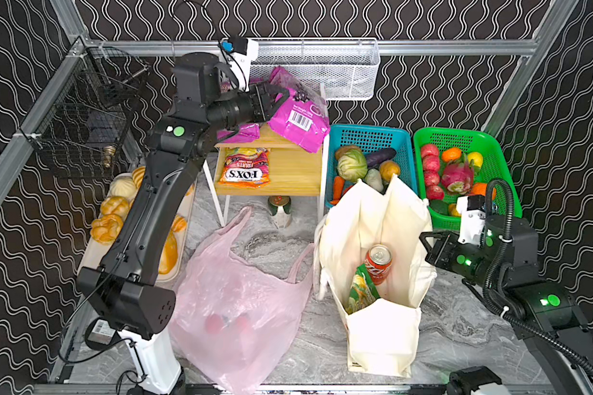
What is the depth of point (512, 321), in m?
0.489
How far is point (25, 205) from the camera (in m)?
0.744
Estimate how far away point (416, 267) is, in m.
0.707
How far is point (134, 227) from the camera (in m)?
0.472
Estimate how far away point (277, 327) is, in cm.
83.9
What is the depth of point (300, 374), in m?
0.806
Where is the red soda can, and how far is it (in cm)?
(379, 257), 86.2 cm
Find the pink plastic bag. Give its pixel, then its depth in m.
(240, 317), 0.882 m
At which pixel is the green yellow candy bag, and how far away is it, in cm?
(363, 292), 82.3 cm
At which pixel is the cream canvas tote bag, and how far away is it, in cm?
(381, 337), 66.5 cm
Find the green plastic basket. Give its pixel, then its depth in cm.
(496, 167), 109.6 cm
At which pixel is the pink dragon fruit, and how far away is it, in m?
(456, 176), 1.056 m
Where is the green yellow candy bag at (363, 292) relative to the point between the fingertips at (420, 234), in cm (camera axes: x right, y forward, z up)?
-9.5, 9.4, -14.3
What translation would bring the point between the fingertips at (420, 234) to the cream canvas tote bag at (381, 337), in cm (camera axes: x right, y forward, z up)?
-9.5, -6.5, -18.4
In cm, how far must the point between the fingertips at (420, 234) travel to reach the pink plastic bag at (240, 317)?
47.1
